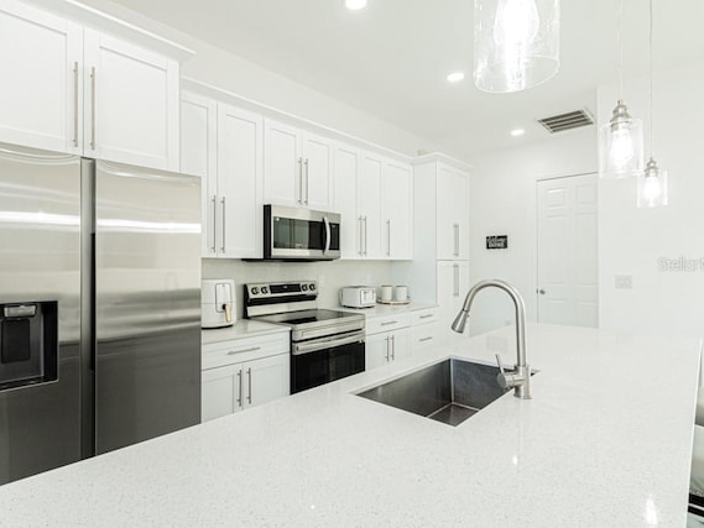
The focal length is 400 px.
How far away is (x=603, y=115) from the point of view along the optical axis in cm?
370

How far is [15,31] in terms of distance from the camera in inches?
62.7

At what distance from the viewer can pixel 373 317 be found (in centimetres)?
345

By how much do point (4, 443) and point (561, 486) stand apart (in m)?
1.80

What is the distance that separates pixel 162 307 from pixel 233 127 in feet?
4.88

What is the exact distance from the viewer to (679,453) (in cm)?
98

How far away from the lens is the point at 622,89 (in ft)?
11.9

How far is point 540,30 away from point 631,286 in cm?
323

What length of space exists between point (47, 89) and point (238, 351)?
5.25 ft

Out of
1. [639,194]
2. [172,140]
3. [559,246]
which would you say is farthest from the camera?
[559,246]

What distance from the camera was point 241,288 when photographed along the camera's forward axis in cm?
313

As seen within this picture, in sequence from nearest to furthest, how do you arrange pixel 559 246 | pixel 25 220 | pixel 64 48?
pixel 25 220 → pixel 64 48 → pixel 559 246

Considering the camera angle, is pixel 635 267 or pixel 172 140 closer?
pixel 172 140

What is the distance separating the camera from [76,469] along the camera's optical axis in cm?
84

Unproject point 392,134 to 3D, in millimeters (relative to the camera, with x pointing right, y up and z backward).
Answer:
(477, 1544, -4775)

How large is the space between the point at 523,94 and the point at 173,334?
12.0ft

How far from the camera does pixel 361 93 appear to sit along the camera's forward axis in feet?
12.4

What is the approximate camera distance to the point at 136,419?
178 centimetres

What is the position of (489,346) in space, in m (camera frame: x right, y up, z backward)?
(0.69, -0.42, -2.06)

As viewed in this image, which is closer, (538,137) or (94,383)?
(94,383)

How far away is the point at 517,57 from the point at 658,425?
43.6 inches

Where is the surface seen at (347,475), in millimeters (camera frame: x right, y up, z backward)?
(-12, -442, -836)
